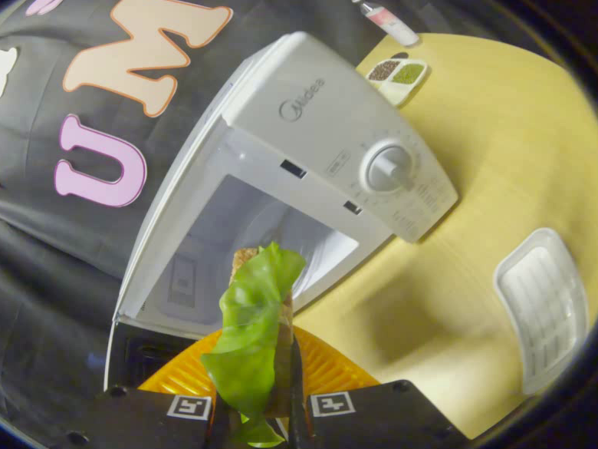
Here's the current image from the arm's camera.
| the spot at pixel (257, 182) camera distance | 0.193 m |
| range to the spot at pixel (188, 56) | 0.392 m |
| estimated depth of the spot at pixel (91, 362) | 0.554 m |
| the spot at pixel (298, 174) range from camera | 0.197 m |
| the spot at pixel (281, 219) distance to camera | 0.400 m |
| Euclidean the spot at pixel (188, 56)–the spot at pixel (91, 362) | 1.203 m |
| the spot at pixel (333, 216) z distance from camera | 0.240 m |
